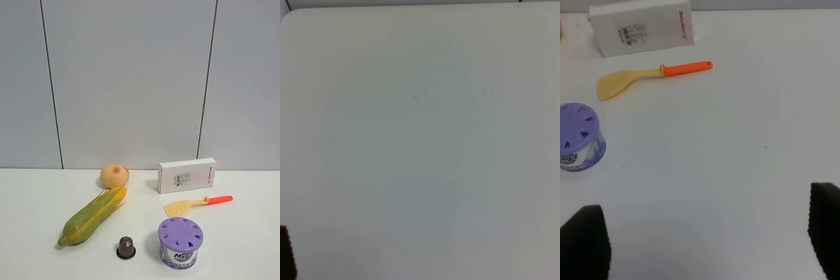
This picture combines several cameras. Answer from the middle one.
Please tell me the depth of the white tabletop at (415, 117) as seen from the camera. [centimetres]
I'd say 38 cm.
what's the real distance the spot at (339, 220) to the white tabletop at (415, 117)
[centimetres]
I'd say 16 cm.
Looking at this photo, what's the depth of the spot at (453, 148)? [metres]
I'd estimate 0.35 m.
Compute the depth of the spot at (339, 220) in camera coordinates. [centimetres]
I'd estimate 30 cm.
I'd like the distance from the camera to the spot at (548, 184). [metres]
I'd say 0.32 m.
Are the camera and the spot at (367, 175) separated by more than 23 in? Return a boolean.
False
